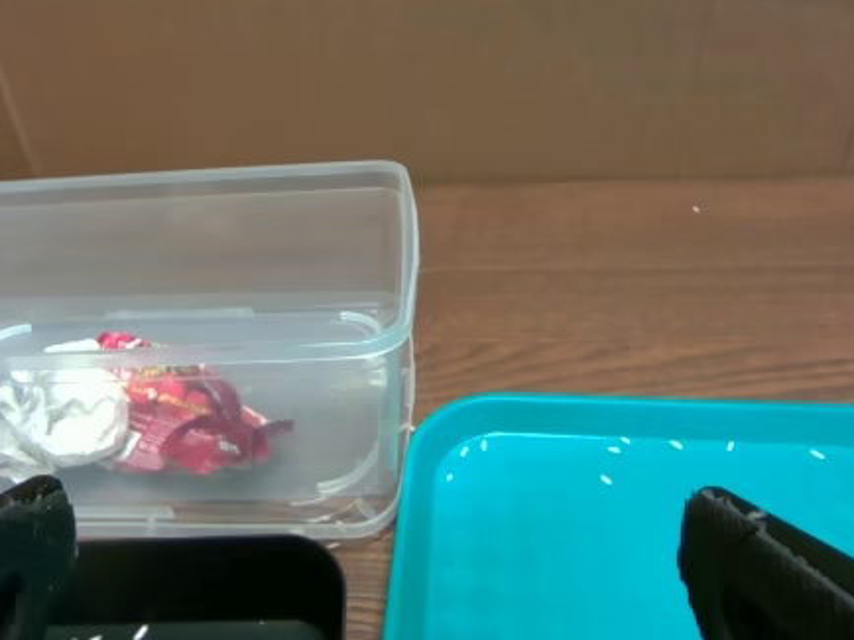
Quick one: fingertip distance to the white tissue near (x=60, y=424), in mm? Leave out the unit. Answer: 244
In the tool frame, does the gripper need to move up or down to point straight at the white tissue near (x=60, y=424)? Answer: down
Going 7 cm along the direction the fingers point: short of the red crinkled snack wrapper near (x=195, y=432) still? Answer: Yep.
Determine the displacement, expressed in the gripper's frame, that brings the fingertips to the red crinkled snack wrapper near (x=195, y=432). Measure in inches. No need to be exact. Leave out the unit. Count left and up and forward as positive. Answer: 3, -4, 6
